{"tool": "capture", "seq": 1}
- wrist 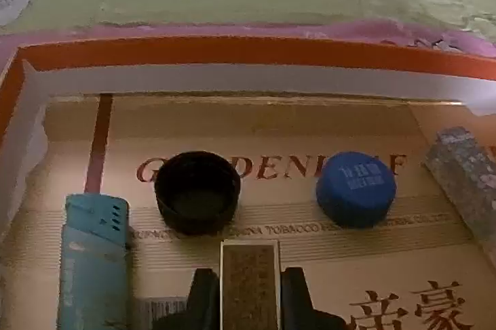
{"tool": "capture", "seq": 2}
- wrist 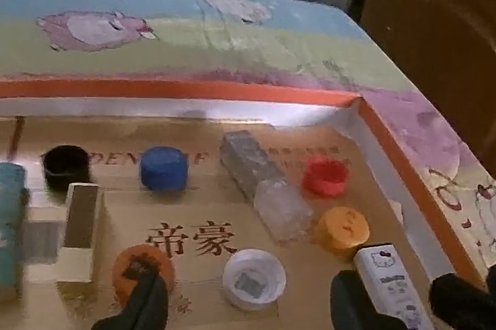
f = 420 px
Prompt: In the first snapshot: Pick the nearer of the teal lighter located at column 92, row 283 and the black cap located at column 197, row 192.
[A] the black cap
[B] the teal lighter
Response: [B] the teal lighter

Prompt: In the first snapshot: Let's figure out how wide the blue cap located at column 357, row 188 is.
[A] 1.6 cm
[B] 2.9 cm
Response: [B] 2.9 cm

